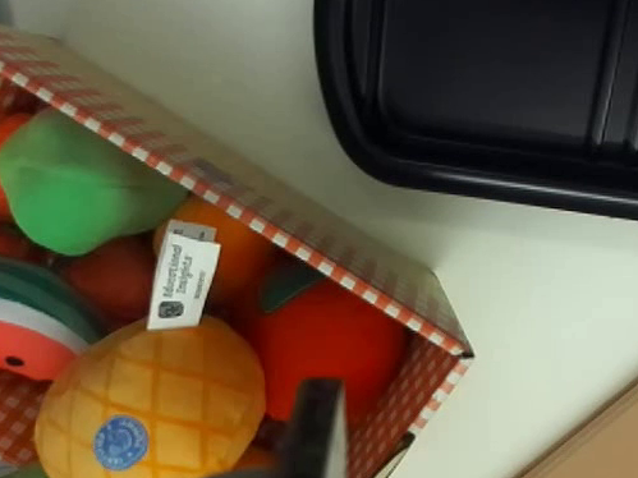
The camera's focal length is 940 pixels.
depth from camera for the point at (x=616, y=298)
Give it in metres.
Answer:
0.451
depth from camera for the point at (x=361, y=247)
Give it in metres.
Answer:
0.433
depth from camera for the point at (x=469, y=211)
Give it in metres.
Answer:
0.454
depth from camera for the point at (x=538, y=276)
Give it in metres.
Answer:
0.457
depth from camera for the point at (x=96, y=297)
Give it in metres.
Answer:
0.454
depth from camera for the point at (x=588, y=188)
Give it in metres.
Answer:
0.416
